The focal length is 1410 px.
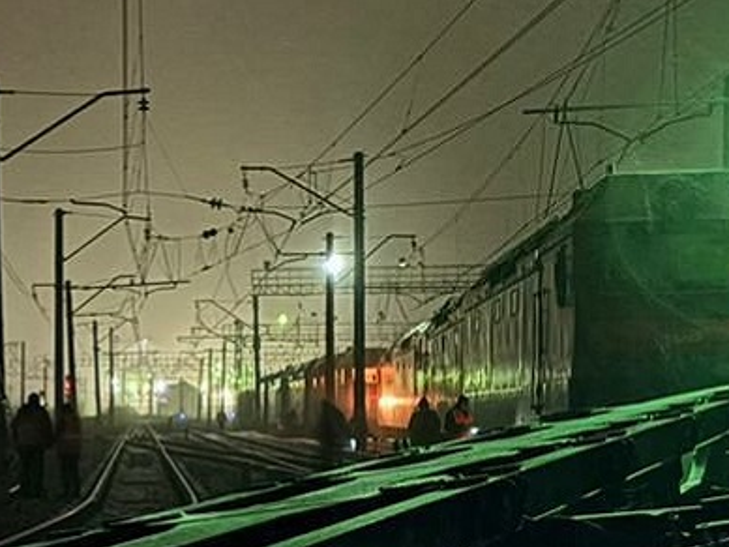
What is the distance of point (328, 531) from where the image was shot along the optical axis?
14.7ft

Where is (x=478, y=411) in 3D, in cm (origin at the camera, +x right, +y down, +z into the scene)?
(192, 243, 2516)

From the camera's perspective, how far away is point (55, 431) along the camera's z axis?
25213mm

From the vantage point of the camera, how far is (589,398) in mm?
17178

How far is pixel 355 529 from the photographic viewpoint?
462cm

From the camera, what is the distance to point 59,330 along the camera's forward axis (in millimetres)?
44007

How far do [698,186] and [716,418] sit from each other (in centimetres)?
681

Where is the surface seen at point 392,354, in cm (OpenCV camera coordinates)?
(75, 247, 4265)

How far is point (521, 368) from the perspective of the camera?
2115 cm

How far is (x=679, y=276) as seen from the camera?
58.3 ft

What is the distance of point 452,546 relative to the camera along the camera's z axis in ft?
18.5

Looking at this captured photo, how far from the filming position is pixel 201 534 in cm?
508

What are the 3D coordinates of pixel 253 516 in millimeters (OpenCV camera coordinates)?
(-433, 958, 5512)
